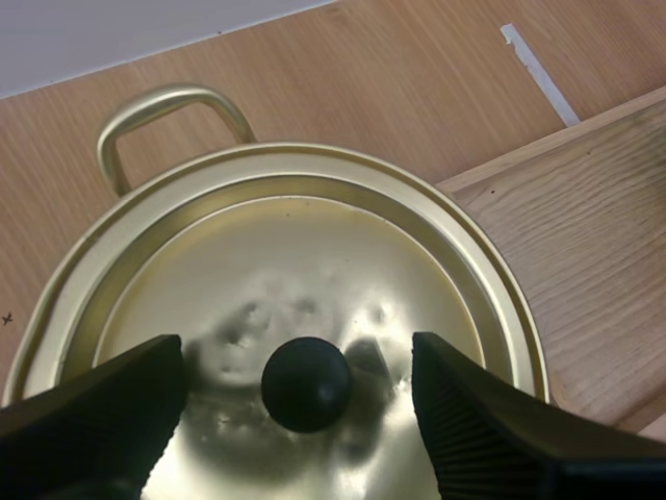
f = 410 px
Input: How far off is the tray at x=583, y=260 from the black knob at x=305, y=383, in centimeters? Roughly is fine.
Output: 20 cm
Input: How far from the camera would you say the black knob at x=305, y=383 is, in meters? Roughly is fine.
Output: 0.10 m
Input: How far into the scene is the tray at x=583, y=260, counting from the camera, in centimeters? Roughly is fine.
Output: 23 cm
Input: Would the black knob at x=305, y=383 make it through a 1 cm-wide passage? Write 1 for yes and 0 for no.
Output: 0
